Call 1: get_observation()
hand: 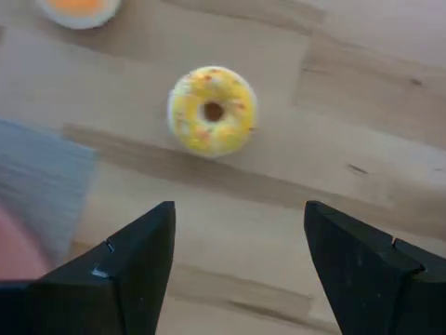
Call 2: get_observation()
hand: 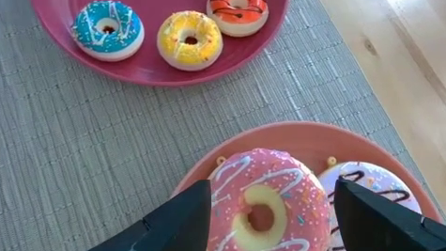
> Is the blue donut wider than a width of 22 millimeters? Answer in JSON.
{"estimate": true}
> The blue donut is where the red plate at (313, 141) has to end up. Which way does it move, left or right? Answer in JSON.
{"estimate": "left"}
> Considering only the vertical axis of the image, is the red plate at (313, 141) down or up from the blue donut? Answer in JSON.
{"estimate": "down"}
